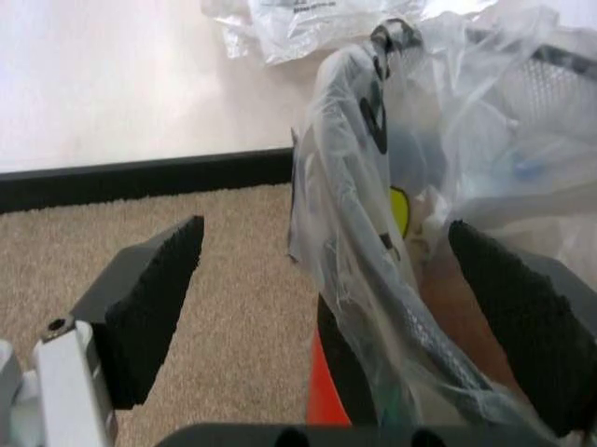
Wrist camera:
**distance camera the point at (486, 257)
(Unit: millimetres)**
100

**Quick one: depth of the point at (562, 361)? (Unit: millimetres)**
74

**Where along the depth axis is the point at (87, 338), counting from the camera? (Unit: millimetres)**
66

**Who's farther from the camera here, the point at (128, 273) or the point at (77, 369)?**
point at (128, 273)

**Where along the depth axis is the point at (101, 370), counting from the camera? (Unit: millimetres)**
70

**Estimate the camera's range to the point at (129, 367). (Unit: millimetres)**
74

